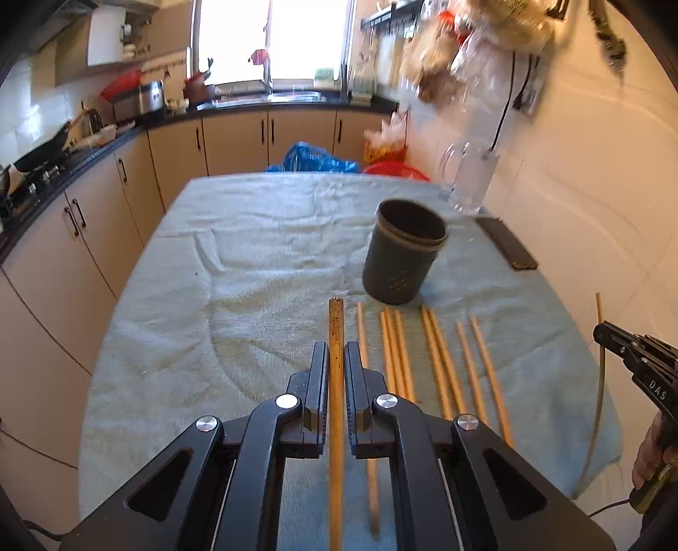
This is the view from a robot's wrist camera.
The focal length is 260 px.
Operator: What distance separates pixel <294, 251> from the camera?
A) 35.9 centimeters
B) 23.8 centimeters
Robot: A) 35.9 centimeters
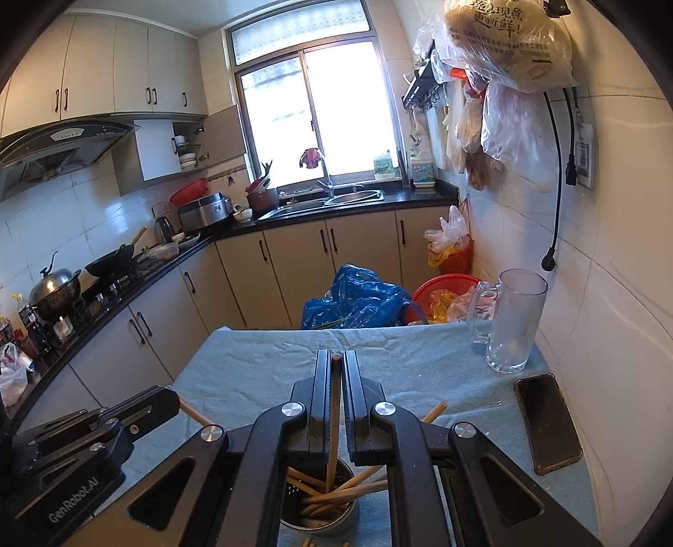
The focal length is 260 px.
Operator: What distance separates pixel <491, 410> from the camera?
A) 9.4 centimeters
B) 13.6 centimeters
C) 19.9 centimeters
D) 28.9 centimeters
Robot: D) 28.9 centimeters
